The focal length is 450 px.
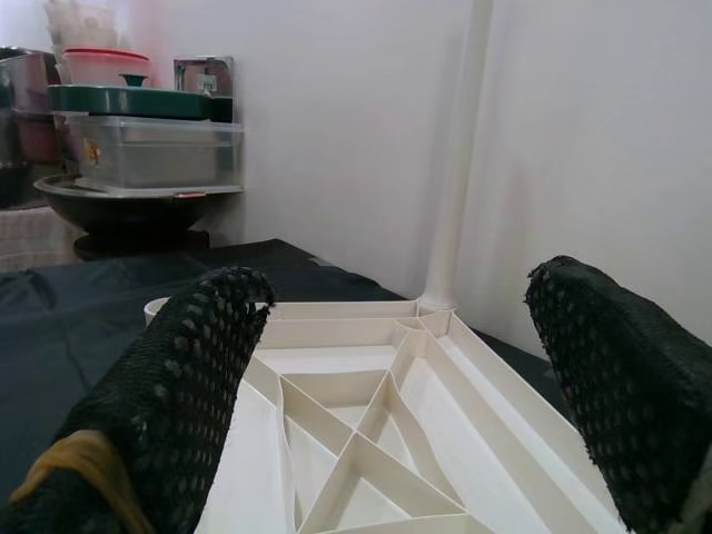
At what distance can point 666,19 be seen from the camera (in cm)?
46.3

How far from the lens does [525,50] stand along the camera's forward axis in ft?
1.827

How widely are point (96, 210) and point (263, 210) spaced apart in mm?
328

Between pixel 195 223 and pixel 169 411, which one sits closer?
pixel 169 411

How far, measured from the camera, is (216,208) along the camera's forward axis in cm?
111.5

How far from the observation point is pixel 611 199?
0.514m

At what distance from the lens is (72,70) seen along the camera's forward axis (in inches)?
47.94

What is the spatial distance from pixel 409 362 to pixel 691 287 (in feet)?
0.987

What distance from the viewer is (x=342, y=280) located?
771 millimetres

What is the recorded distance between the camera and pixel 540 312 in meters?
0.097

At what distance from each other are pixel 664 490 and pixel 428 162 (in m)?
0.641

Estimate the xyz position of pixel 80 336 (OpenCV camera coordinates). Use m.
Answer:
(-0.322, 0.090, 0.520)

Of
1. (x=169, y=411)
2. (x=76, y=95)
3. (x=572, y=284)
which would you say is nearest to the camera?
(x=169, y=411)

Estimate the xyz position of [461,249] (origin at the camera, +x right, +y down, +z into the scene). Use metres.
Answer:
(0.145, -0.013, 0.651)

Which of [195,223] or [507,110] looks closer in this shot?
[507,110]

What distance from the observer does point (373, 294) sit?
0.732m

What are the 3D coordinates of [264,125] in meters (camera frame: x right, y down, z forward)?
(-0.200, -0.279, 0.949)

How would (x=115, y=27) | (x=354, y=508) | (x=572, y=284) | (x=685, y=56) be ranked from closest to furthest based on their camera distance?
1. (x=572, y=284)
2. (x=354, y=508)
3. (x=685, y=56)
4. (x=115, y=27)

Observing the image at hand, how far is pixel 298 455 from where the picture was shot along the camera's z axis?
1.159ft

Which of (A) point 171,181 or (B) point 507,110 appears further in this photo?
(A) point 171,181

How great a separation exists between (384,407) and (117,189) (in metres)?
0.746

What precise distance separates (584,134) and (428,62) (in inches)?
9.70

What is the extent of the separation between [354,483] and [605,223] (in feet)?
1.306
